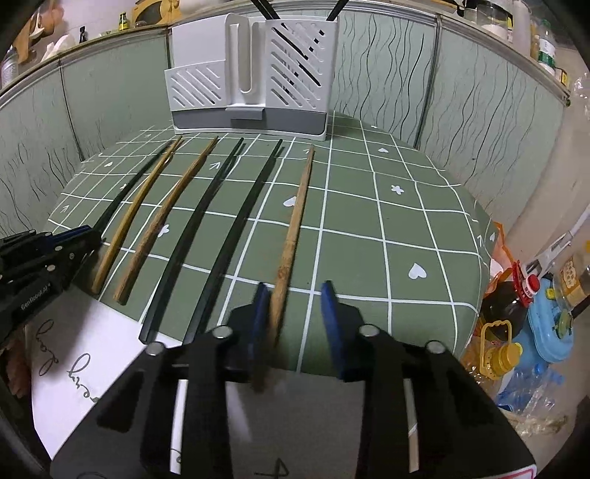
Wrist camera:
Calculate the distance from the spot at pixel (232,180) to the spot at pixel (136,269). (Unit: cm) 11.7 centimetres
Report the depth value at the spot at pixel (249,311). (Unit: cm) 9.3 centimetres
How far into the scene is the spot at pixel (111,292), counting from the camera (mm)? 118 millimetres
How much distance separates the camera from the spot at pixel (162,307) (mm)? 116 millimetres
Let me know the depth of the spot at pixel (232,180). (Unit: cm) 20.4 centimetres
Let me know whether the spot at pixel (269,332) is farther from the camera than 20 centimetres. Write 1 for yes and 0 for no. 0
